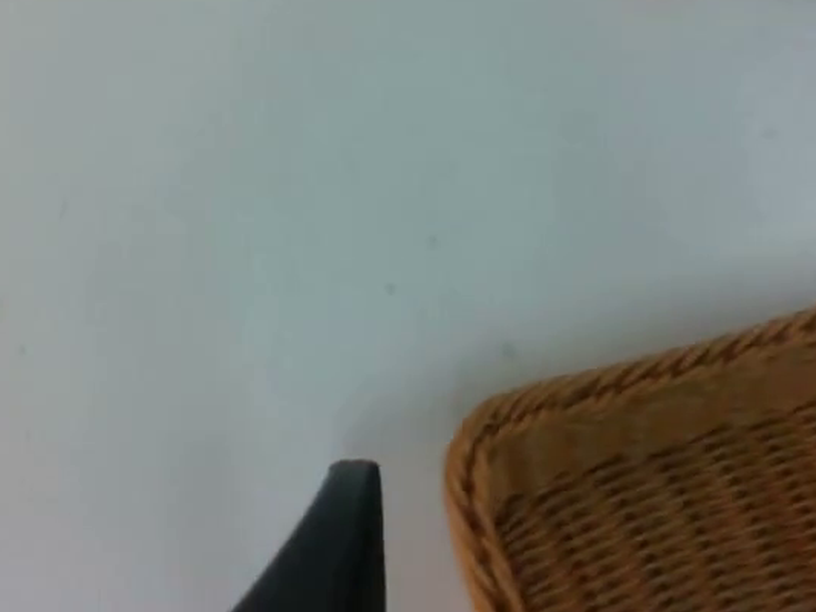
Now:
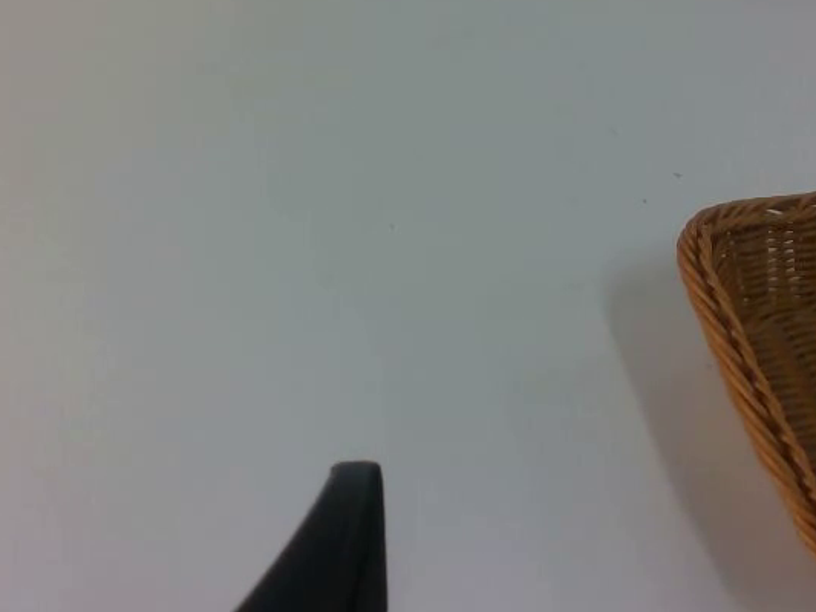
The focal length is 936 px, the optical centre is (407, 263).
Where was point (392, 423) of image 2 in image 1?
out of view
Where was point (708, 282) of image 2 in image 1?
[480, 539]
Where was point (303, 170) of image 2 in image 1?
out of view
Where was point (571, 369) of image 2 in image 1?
hidden
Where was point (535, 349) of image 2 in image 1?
[238, 559]
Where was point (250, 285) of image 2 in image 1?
out of view
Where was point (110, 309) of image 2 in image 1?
out of view
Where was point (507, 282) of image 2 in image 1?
[200, 437]
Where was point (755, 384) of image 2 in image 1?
out of view
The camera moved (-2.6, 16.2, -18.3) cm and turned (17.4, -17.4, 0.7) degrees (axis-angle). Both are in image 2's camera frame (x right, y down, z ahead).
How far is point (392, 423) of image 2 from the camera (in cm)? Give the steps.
Same point in image 1: out of view, so can't triangulate
Depth ≈ 45.6 cm
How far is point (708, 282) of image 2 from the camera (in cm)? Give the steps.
Same point in image 1: (480, 539)
Lens distortion: small
Corrected for the turn = (480, 539) rotated by (-17.4, 17.4, -0.7) degrees = (830, 930)
Disparity in y = 930 − 282 = 648 px
Pixels from centre = 930 − 263 = 667 px
Depth = (focal length × move down − pixels from centre × move ahead) ÷ disparity = (936 × 16.2 − 667 × (-18.3)) ÷ 648 = (15163.2 − (-12206.1)) ÷ 648 = 27369.3 ÷ 648 = 42.2 cm
